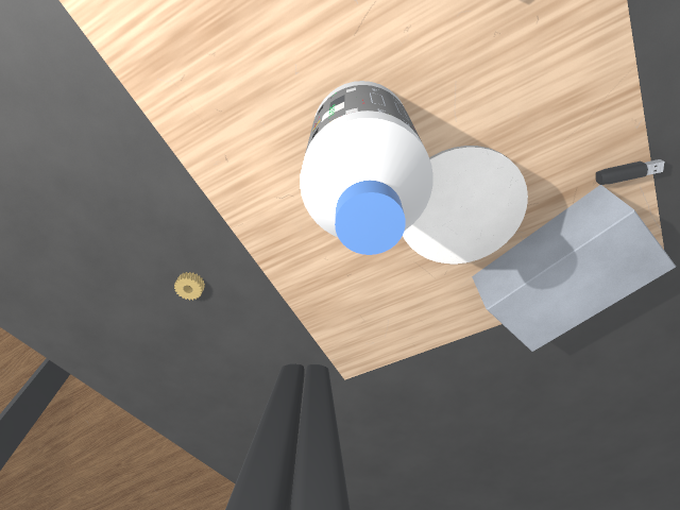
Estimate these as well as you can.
distance from the box near column 572, row 269 to the gear near column 189, row 286 is roughly 31.0 cm
Comparing the plug near column 628, row 171 and the bottle near column 364, row 168, the more distant object is the plug.
In camera coordinates, the coaster near column 469, row 205 has a depth of 32.4 cm.
From the viewpoint of this photo, the gear near column 189, row 286 is 37.4 cm away.
